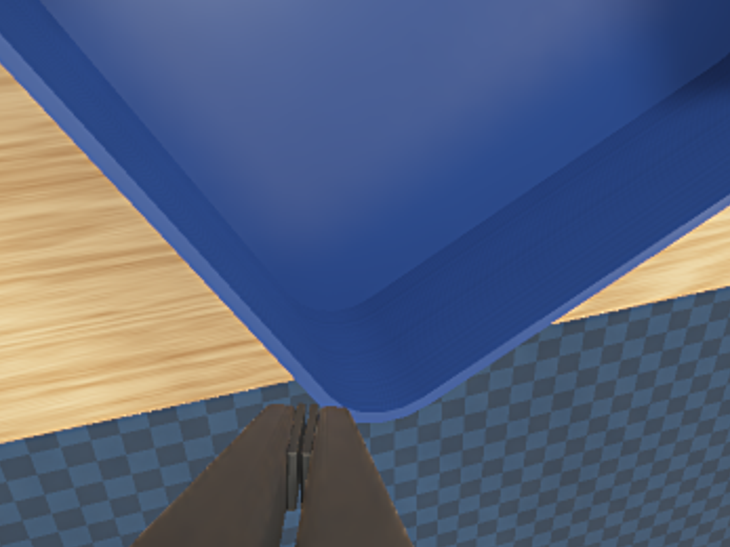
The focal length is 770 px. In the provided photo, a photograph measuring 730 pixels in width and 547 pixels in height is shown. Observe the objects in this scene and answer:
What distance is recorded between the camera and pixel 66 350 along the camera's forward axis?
1.240 feet

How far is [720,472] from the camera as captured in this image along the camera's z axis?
202.6 centimetres

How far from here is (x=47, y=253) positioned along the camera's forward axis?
34.9 centimetres

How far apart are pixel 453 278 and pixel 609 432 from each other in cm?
154.6

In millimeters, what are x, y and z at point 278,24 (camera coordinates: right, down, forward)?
(-36, -104, 325)

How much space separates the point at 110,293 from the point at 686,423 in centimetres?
178.6

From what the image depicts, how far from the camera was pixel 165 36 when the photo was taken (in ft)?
1.030

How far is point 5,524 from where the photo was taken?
1410mm

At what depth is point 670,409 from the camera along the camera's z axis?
1822 mm

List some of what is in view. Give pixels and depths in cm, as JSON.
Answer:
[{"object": "bin", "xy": [411, 22], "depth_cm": 34.2}]

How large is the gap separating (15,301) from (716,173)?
1.068 feet

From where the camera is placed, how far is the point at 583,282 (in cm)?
34.5

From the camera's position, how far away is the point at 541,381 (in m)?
1.641

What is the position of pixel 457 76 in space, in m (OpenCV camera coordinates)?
(0.043, -0.092, 0.362)
